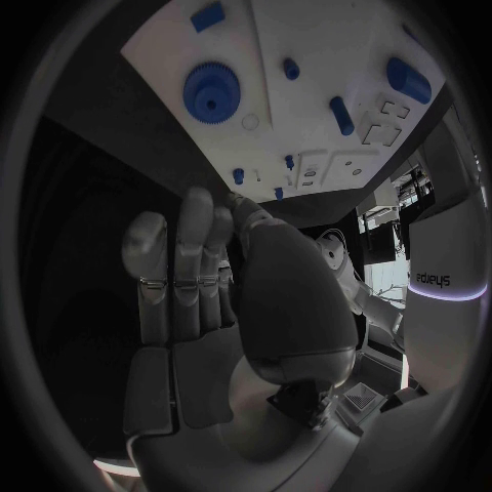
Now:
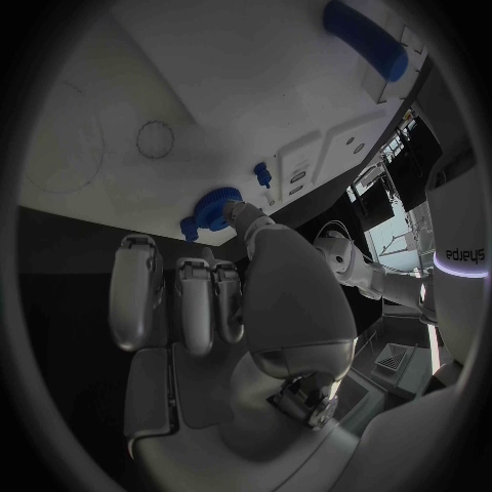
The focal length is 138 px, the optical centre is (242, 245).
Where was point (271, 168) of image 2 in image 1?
[295, 160]
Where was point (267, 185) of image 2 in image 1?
[290, 168]
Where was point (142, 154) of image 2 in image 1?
[242, 124]
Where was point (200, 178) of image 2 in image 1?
[258, 149]
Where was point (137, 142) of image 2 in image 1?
[243, 118]
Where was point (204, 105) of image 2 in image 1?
[277, 121]
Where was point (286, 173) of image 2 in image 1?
[303, 168]
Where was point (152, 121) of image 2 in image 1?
[253, 114]
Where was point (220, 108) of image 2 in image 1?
[282, 124]
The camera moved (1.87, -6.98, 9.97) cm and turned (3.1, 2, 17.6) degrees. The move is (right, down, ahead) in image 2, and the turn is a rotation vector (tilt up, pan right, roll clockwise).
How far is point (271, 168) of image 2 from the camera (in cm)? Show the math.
In image 1: (295, 160)
Lens distortion: too large to triangulate
Depth by eye ≈ 14.5 cm
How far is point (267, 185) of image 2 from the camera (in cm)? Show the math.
In image 1: (290, 168)
Lens distortion: too large to triangulate
Depth by eye ≈ 13.6 cm
